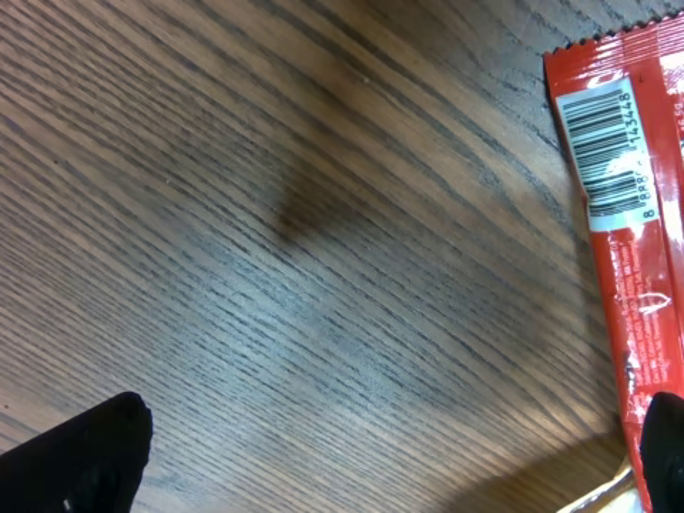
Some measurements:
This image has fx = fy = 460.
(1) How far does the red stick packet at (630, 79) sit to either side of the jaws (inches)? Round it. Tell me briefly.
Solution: It comes to 2 inches right.
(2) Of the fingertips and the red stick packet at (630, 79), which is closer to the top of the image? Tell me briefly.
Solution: The red stick packet at (630, 79) is closer to the top edge than the fingertips.
